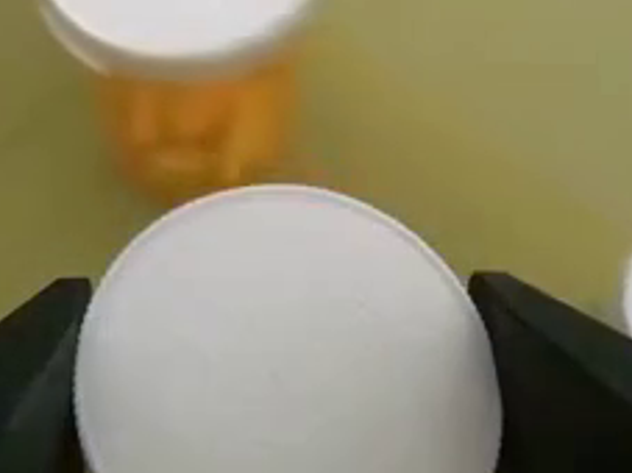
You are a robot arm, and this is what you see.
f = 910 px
Estimate depth: pixel (204, 435). Answer in mm.
Approximately 94 mm.
Is pixel (90, 313) more distant from the camera than 40 mm?
Yes
please estimate depth for the bottle near (285, 393)
Answer in mm.
Looks like 97 mm.
distance from pixel (491, 132) to the bottle near (285, 393)? Answer in mm.
Looks like 118 mm.
How far from the camera would you say pixel (430, 290) is? Answer in mm.
Estimated at 104 mm.
Pixel (174, 262) vs pixel (135, 40): is the first one nearer the camera?
Yes
Distance of pixel (491, 132) from the lens? Answer in mm.
200 mm.
